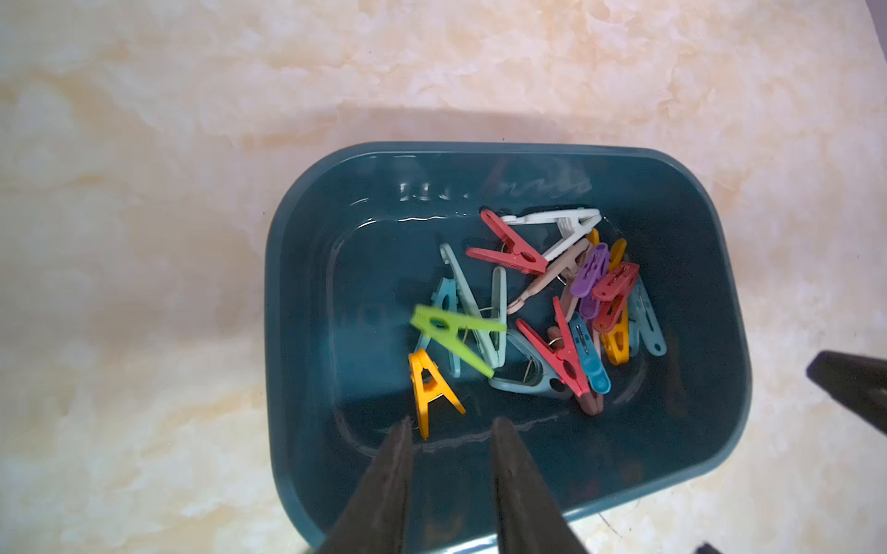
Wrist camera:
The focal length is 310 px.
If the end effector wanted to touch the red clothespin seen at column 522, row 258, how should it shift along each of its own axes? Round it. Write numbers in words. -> Right by five centimetres, up by zero centimetres and forward by twelve centimetres.
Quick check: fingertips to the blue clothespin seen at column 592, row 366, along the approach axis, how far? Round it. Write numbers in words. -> Nine centimetres.
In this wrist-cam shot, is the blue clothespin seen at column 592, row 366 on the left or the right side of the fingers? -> Right.
